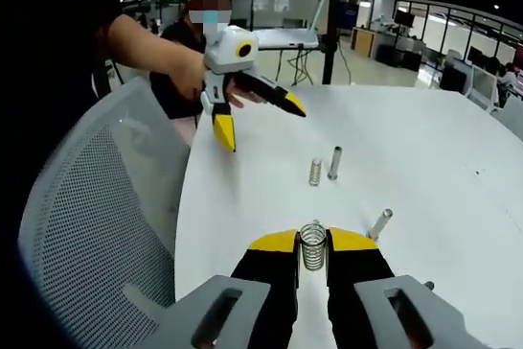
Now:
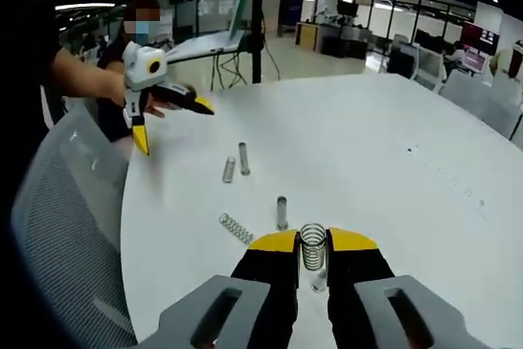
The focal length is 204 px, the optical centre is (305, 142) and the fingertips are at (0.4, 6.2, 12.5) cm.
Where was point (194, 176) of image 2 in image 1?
[275, 176]
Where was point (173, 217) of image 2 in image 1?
[251, 219]
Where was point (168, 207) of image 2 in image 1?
[244, 206]
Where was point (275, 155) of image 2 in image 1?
[358, 162]
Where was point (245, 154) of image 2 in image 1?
[338, 159]
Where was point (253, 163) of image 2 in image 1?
[339, 168]
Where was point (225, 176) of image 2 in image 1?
[312, 179]
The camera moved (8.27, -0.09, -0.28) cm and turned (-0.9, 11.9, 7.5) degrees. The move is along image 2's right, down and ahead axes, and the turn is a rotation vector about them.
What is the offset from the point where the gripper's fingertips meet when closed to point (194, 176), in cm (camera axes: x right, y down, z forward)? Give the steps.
In image 1: (275, 176)
Lens distortion: too large to triangulate
Estimated depth ≈ 30.8 cm
Right of the camera ≈ -18.9 cm
Down from the camera ≈ 5.9 cm
From the fingertips = (right, down, depth) − fingertips = (-18.9, 5.9, 30.8) − (0.4, 6.2, 12.5) = (-19.3, -0.3, 18.3) cm
Would closing now pinch that exact spot? no
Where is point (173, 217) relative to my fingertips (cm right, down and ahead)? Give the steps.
In image 1: (251, 219)
Lens distortion: too large to triangulate
Estimated depth ≈ 23.7 cm
Right of the camera ≈ -19.2 cm
Down from the camera ≈ 10.9 cm
From the fingertips = (right, down, depth) − fingertips = (-19.2, 10.9, 23.7) − (0.4, 6.2, 12.5) = (-19.6, 4.7, 11.2) cm
Would closing now pinch that exact spot? no
